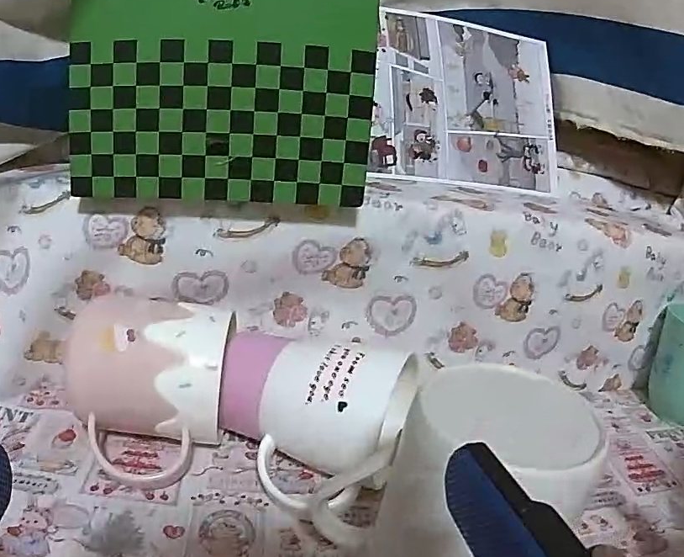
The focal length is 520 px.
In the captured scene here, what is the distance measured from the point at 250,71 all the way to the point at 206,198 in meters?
0.077

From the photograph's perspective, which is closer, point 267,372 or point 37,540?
point 37,540

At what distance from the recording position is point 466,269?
1.157 ft

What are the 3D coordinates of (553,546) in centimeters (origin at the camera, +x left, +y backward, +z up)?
(-3.8, -7.4, -4.3)

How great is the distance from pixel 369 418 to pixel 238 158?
0.157 metres

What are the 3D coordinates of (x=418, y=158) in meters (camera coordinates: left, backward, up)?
(-0.067, -0.423, 0.099)

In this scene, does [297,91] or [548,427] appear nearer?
[548,427]

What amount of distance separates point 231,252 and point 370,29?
0.159 m

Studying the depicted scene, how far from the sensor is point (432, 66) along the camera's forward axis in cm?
42.6

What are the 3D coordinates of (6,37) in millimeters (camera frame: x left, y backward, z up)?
(223, -276, 174)

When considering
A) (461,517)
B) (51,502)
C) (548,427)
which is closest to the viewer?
(461,517)

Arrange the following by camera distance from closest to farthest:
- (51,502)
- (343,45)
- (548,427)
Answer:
(548,427) < (51,502) < (343,45)

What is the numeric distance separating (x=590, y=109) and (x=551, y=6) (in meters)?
0.106

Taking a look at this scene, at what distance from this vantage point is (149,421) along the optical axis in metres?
0.259

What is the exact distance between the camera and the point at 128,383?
253 millimetres

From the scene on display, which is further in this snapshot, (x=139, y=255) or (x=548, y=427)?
(x=139, y=255)

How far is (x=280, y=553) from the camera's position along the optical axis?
0.732ft

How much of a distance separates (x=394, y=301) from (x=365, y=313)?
0.85 inches

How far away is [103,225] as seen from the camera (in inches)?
11.34

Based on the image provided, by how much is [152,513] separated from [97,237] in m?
0.167

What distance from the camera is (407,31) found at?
1.380 ft

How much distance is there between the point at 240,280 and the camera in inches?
12.73

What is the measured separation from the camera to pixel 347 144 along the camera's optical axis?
0.953 ft
